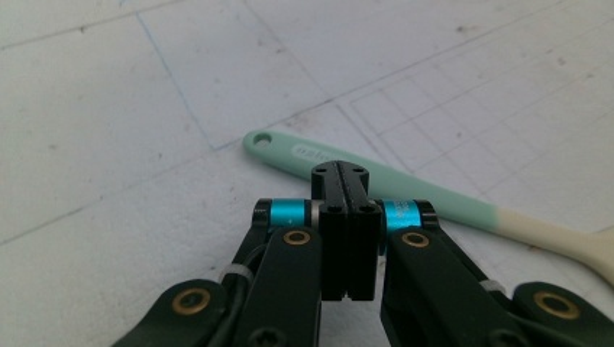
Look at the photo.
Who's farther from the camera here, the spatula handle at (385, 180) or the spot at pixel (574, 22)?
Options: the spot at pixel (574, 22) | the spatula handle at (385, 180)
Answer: the spot at pixel (574, 22)
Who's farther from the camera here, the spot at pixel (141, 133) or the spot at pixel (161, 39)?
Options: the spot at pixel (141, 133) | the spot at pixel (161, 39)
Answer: the spot at pixel (161, 39)
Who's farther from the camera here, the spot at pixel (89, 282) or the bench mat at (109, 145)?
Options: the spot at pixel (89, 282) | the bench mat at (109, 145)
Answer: the bench mat at (109, 145)
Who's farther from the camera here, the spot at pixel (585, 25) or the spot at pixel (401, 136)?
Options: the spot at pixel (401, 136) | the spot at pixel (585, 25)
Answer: the spot at pixel (585, 25)
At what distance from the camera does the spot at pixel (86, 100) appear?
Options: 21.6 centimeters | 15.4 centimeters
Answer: 15.4 centimeters
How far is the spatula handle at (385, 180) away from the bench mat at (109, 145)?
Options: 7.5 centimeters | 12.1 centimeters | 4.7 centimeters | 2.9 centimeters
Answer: 12.1 centimeters
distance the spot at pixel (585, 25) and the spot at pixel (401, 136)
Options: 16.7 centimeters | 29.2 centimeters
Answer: 16.7 centimeters
